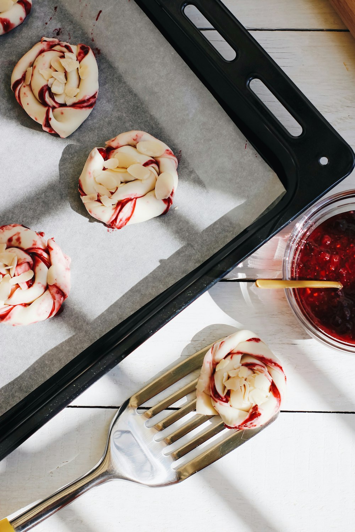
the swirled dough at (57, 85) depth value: 438 mm
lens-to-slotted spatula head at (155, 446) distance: 450 mm
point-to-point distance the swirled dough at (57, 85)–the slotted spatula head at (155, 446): 288 mm
